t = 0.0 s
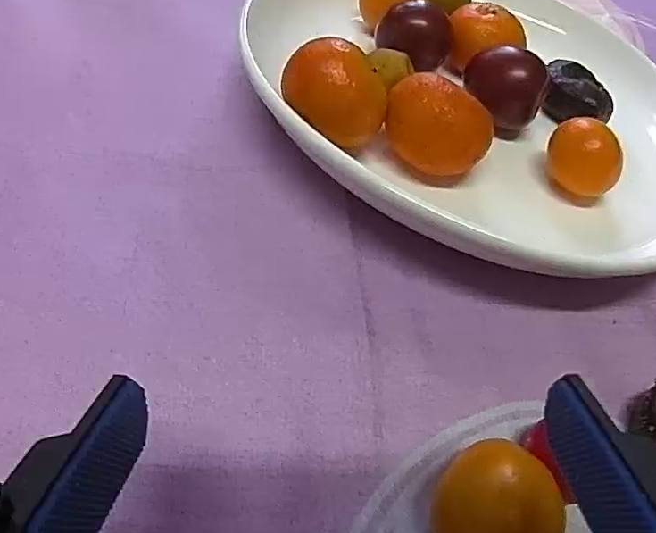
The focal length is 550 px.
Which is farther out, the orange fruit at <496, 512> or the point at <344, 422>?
the point at <344, 422>
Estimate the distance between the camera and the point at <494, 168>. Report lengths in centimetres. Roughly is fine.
23 cm
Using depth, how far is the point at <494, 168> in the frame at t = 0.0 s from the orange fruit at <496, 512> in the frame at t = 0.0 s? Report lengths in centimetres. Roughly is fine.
16 cm
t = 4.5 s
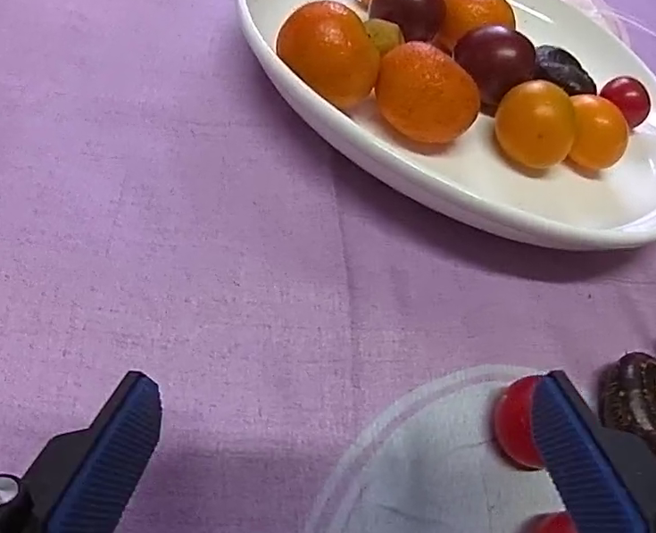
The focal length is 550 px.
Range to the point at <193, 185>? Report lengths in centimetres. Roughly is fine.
19 cm
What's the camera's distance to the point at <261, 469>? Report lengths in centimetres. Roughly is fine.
14 cm
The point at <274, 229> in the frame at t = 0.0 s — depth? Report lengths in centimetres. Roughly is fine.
20 cm
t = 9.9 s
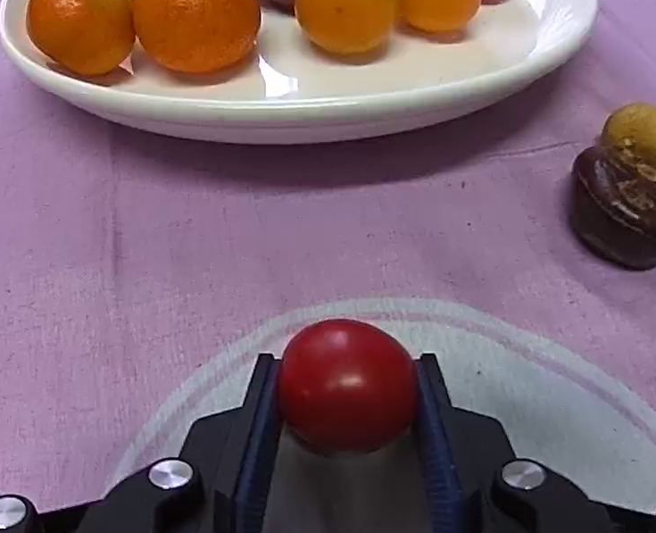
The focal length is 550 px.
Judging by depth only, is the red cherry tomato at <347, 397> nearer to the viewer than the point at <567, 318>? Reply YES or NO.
YES
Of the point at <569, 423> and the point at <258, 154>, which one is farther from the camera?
the point at <258, 154>
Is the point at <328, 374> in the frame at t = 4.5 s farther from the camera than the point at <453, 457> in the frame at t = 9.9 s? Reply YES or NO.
YES
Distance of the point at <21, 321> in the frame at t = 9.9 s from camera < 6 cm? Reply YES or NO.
NO
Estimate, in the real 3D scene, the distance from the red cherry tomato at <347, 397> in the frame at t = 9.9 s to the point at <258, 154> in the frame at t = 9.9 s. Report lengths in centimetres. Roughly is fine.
9 cm
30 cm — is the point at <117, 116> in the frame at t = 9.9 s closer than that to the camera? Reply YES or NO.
YES
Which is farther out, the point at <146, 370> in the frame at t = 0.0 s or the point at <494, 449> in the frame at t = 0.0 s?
the point at <146, 370> in the frame at t = 0.0 s
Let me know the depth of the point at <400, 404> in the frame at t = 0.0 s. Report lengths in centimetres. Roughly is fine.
17 cm
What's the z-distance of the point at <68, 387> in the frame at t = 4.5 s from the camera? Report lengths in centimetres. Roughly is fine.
14 cm
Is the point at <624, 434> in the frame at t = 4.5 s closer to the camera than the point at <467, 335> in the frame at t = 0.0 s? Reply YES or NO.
YES
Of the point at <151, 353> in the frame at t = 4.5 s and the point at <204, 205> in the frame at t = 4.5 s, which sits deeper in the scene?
the point at <204, 205> in the frame at t = 4.5 s
